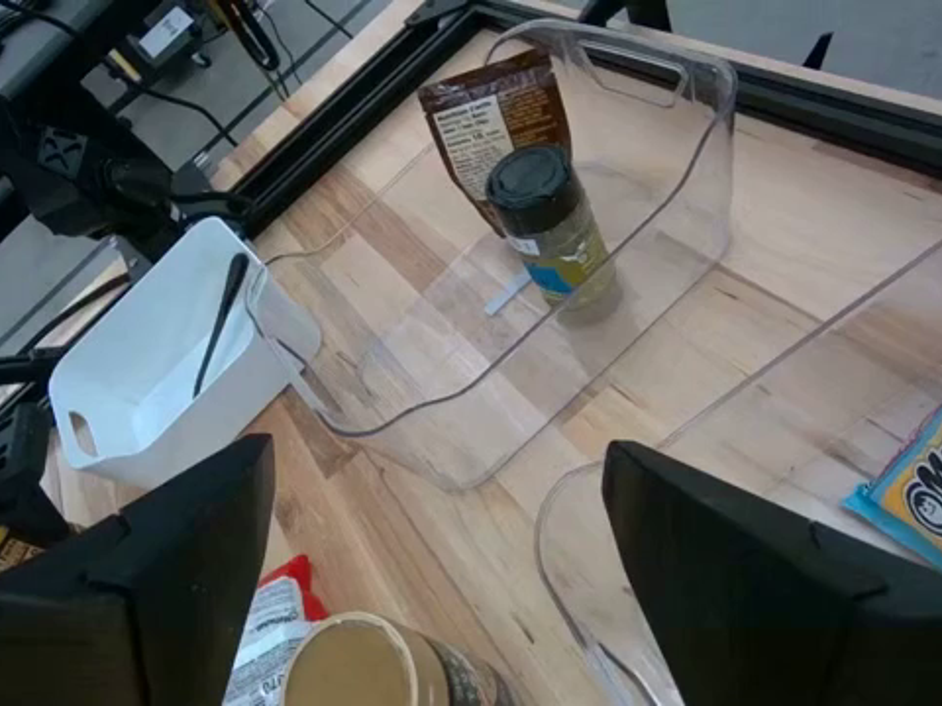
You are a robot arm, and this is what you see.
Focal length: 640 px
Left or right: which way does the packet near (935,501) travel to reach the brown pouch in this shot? left
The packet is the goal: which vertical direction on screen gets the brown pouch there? down
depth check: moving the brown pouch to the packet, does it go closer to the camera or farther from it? closer
